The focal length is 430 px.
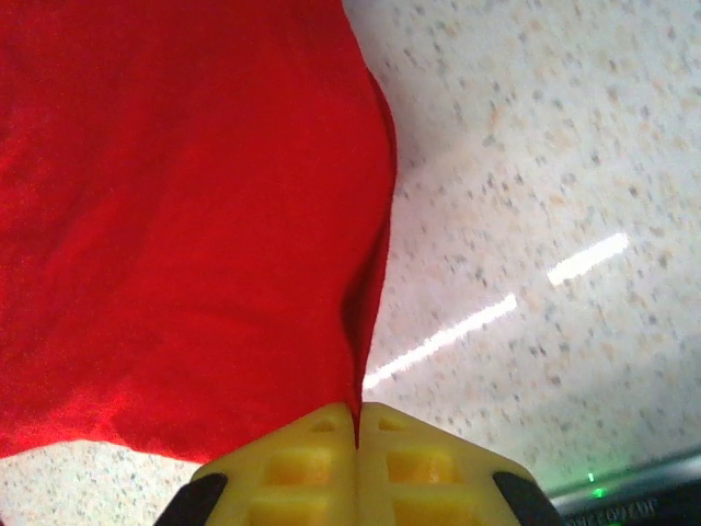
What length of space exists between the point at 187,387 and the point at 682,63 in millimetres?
243

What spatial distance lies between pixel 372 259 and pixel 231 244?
0.063m

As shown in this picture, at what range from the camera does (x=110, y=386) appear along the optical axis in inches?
9.18

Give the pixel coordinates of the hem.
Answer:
[368, 318]

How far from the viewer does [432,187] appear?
164mm

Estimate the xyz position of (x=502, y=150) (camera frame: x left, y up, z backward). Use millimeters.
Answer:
(-54, 42, -154)

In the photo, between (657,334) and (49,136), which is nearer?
(657,334)

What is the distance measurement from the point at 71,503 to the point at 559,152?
1.182 ft

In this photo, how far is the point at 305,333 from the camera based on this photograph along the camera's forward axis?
0.638 ft

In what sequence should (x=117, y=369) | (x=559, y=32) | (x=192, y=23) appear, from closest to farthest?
(x=559, y=32)
(x=192, y=23)
(x=117, y=369)

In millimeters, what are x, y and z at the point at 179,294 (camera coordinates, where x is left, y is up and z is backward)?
(83, -13, -205)

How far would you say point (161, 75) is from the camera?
0.554 ft

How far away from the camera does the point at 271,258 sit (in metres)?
0.185

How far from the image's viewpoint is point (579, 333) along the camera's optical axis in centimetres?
16.8

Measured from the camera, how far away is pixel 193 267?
0.197 m

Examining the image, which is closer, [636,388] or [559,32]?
[559,32]

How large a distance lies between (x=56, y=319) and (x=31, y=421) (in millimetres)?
81

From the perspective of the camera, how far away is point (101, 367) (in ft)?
0.758
